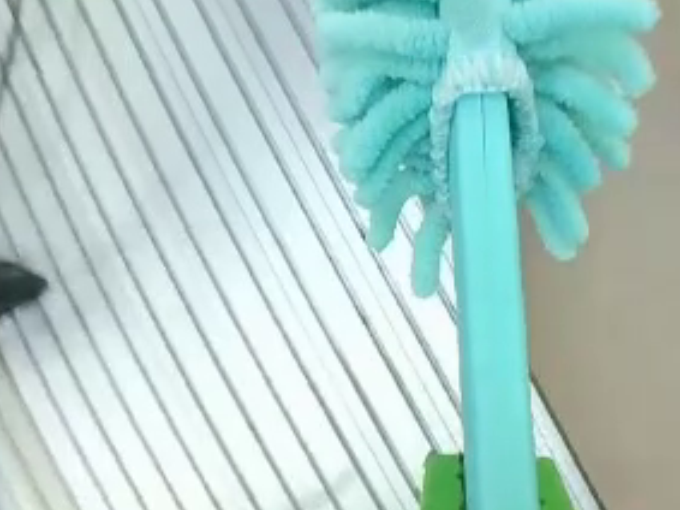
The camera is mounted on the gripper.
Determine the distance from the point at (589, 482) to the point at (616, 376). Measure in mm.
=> About 64 mm
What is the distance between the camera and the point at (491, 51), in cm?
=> About 13.3 cm
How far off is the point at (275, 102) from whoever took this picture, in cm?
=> About 64.9 cm
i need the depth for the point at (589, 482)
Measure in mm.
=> About 468 mm
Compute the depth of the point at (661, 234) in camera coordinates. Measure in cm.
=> About 45.5 cm
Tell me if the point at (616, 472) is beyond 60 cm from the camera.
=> No
